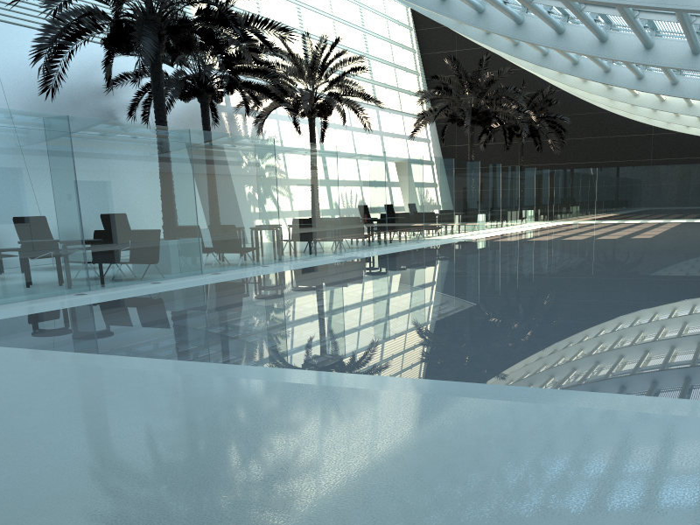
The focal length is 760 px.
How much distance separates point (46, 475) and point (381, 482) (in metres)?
1.67

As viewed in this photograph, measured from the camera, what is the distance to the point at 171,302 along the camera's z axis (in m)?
11.1

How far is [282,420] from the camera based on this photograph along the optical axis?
4.55 metres

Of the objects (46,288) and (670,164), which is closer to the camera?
(46,288)

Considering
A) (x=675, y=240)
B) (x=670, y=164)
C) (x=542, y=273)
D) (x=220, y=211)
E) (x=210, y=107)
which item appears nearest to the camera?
(x=542, y=273)

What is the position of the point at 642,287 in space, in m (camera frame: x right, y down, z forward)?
(4.27, 0.35, 11.08)

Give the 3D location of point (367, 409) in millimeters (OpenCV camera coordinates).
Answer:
(110, 917, 4715)

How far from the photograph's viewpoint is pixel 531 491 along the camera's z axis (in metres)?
3.23

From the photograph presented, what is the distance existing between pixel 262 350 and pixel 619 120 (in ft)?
123

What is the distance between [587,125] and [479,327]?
36042 millimetres

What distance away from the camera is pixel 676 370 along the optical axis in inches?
224

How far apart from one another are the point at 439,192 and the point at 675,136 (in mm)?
19201

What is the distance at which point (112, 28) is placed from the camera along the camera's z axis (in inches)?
612

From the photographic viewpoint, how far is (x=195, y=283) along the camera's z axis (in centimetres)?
1362

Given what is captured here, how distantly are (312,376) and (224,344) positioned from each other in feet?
6.23

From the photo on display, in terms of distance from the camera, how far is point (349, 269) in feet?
52.0

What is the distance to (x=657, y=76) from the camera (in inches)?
879

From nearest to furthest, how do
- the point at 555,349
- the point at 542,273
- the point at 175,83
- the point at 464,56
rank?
1. the point at 555,349
2. the point at 542,273
3. the point at 175,83
4. the point at 464,56

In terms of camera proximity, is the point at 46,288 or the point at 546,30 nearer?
the point at 46,288

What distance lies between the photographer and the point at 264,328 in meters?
8.43

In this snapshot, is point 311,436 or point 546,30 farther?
point 546,30

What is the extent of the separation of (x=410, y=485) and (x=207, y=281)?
36.2 ft

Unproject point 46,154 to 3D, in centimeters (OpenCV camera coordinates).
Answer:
(-445, -153, 1197)
